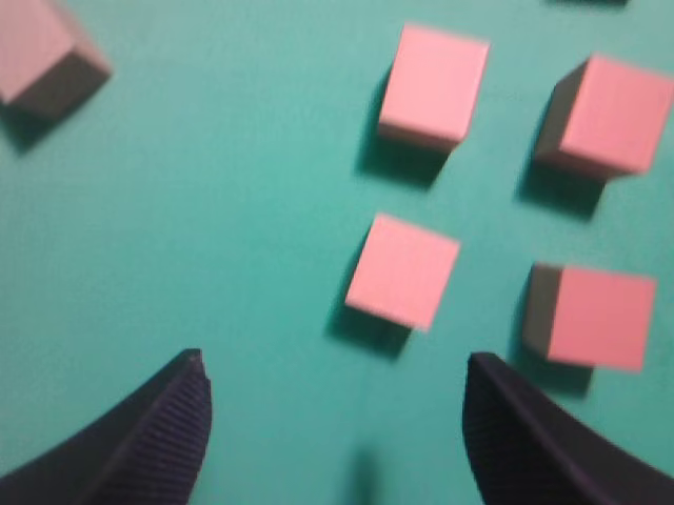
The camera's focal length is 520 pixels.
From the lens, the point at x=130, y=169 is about 211mm away.
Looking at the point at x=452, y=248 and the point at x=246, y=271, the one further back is the point at x=246, y=271.
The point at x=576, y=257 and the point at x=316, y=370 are 112mm apart.
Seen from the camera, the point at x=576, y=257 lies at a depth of 203mm.
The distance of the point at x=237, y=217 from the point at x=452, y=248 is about 87mm.
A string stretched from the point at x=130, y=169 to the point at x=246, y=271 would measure 63mm.
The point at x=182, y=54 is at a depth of 211mm.
